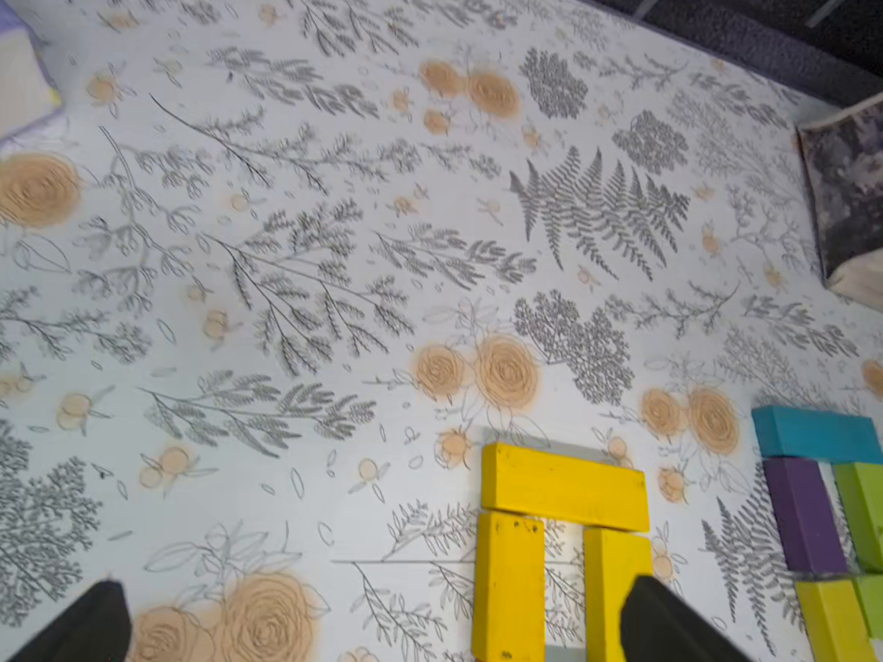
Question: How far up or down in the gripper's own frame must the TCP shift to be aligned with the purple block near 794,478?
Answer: 137 millimetres down.

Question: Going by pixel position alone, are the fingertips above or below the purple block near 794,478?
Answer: Below.

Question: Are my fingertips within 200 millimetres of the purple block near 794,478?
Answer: No.

